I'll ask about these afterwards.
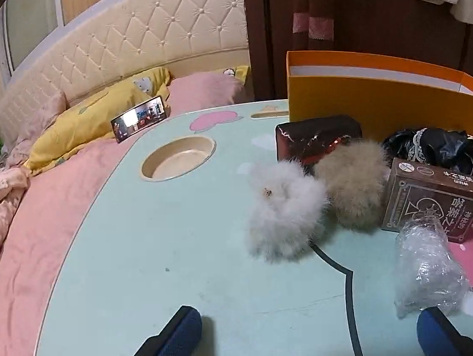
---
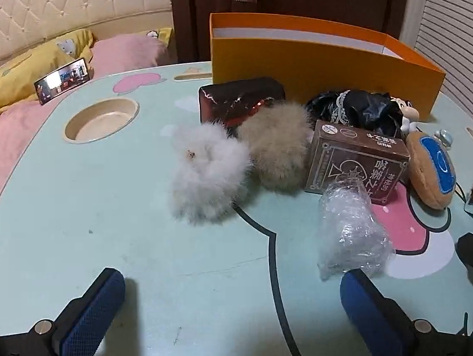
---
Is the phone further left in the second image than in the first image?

yes

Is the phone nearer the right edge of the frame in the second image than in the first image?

no

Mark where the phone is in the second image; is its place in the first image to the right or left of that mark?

right

